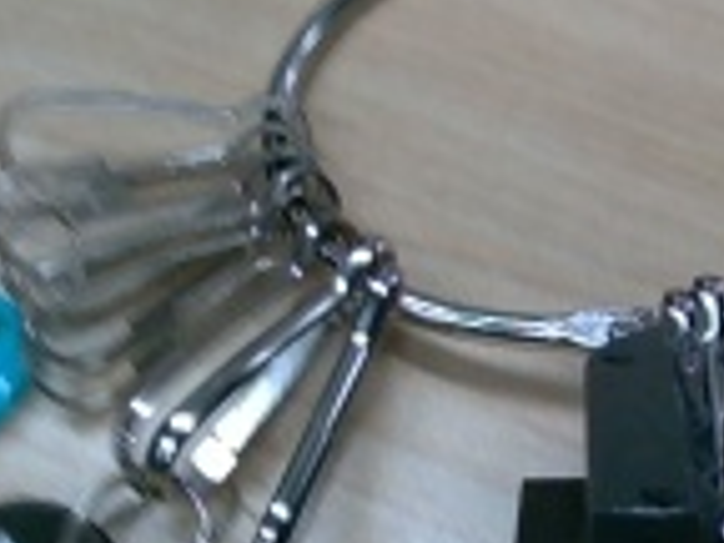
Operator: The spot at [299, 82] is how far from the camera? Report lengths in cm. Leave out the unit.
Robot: 15.9
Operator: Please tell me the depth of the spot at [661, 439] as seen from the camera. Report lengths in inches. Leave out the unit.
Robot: 3.3
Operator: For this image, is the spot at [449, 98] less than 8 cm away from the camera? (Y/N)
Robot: N
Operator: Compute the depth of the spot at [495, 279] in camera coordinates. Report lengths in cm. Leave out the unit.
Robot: 13.5
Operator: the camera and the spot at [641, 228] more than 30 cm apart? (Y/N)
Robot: N
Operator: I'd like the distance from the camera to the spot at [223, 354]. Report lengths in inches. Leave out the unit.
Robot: 5.4
